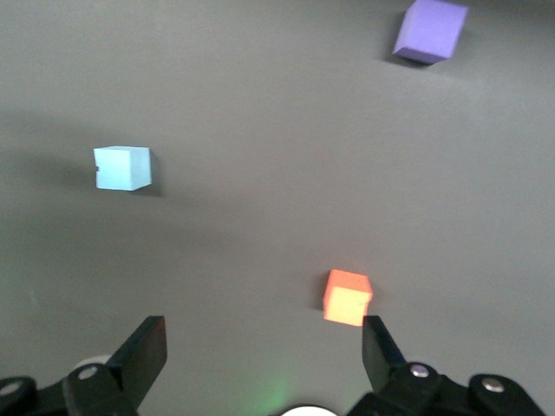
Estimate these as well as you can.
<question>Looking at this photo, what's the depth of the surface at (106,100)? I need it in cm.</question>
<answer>54.5cm</answer>
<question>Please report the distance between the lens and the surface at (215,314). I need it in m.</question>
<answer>0.631m</answer>
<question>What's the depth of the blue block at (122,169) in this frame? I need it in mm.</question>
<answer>513mm</answer>
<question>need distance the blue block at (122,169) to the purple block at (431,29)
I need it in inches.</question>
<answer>18.6in</answer>
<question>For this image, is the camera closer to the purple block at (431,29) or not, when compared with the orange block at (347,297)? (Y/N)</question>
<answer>Y</answer>
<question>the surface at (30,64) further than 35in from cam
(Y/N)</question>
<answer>N</answer>
